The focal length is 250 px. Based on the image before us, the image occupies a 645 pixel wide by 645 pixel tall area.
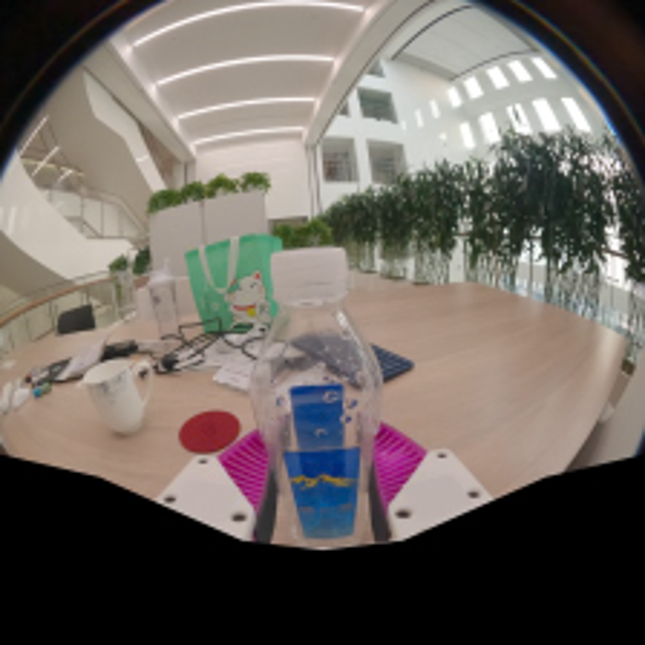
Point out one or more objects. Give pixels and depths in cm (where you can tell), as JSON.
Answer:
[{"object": "pale wooden table", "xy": [476, 390], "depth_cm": 32.2}, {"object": "green bag", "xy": [226, 280], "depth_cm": 64.1}, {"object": "flat red round coaster", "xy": [208, 430], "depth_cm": 28.6}, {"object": "white cup", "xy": [119, 393], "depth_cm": 24.1}, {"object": "clear plastic water bottle", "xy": [315, 390]}]

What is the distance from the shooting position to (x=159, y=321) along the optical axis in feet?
2.070

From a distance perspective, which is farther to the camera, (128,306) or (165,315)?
(128,306)

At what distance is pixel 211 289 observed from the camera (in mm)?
651

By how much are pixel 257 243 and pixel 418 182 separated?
279.1cm

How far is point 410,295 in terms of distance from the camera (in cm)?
102.3

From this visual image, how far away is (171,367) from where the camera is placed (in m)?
0.459

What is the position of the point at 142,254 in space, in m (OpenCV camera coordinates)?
(-2.601, -0.949, 2.806)

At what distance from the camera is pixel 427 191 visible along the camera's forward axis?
2.501 metres

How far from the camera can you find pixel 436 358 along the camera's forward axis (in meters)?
0.444

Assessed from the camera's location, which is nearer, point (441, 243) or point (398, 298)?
point (398, 298)

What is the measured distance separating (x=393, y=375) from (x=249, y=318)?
426 mm

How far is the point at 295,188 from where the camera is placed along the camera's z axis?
613.1 centimetres

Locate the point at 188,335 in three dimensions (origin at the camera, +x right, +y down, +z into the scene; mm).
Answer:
(-428, 45, 713)

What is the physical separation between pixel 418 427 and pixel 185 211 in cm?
335.4

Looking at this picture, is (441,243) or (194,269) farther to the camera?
(441,243)

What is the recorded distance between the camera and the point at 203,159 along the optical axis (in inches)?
205.00

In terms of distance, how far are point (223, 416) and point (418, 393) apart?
0.285 metres
